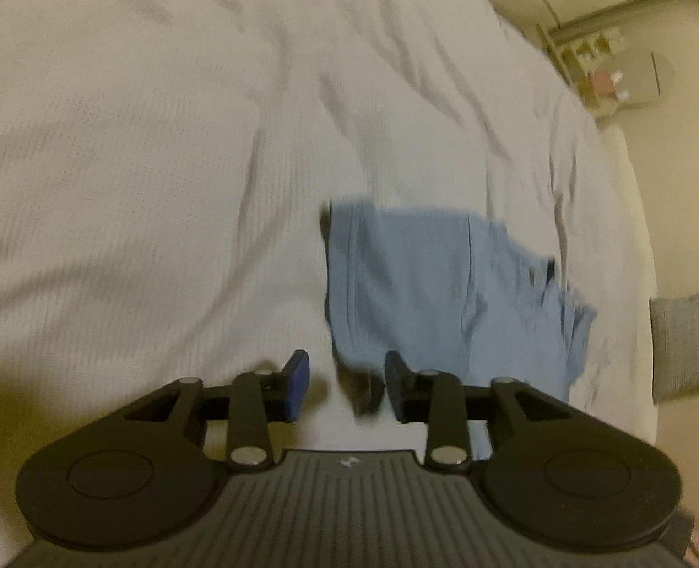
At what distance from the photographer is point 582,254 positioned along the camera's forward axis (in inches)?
22.64

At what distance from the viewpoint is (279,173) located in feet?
0.528

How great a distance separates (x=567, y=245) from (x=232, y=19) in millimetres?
616

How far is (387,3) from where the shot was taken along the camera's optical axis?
0.231m

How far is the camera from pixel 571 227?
1.828 ft

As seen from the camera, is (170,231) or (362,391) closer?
(170,231)

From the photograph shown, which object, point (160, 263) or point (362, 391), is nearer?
point (160, 263)

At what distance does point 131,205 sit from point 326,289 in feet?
0.346

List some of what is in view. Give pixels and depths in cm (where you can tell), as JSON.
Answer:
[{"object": "white wrinkled bedsheet", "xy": [149, 166], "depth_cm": 11.6}, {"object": "grey mat", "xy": [685, 344]}]

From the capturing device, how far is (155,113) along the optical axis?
11.6cm

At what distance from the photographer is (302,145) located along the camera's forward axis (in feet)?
0.566

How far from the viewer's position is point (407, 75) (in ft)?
0.801

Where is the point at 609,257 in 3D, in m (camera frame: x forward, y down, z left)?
(0.646, -0.062, -0.633)

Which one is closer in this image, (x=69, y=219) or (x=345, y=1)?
(x=69, y=219)

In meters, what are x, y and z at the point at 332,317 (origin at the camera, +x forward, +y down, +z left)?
(0.178, 0.018, 0.009)

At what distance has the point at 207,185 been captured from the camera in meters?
0.135

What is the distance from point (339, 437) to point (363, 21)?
30.3 cm

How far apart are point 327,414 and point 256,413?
10.0 cm
